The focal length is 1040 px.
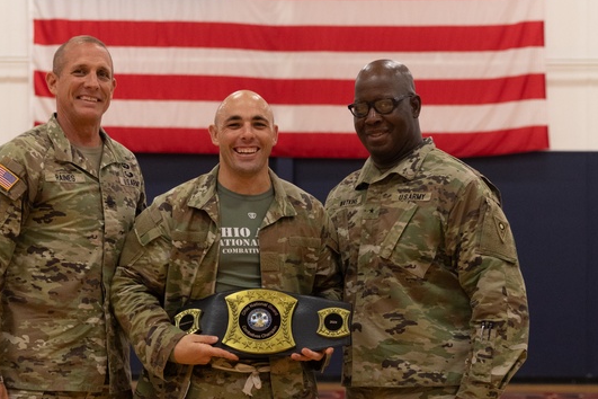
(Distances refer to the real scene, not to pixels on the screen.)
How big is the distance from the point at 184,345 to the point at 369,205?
0.86m

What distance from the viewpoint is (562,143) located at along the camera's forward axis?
432 inches

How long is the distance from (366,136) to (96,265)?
1010mm

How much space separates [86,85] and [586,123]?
8.39 m

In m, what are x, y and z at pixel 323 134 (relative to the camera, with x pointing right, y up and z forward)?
(0.25, 0.66, 10.73)

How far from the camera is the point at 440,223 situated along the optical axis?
3.44 metres

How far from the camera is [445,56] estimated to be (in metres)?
10.7

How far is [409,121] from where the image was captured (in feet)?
11.6

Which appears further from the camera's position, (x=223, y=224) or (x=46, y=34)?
(x=46, y=34)

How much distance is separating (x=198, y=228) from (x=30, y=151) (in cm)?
66

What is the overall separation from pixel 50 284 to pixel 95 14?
774cm

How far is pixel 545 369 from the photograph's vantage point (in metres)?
10.9

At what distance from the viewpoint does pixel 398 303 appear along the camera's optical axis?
3458mm

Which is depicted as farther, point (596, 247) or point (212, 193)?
point (596, 247)

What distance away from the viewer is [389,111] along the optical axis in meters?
3.48

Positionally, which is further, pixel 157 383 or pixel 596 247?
pixel 596 247

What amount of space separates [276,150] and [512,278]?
25.0ft

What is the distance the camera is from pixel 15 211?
339 centimetres

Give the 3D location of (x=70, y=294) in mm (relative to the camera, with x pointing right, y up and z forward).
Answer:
(-764, -318, 3427)

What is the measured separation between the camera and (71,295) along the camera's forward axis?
343cm

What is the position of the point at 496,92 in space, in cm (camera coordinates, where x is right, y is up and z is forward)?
(200, 108, 1072)
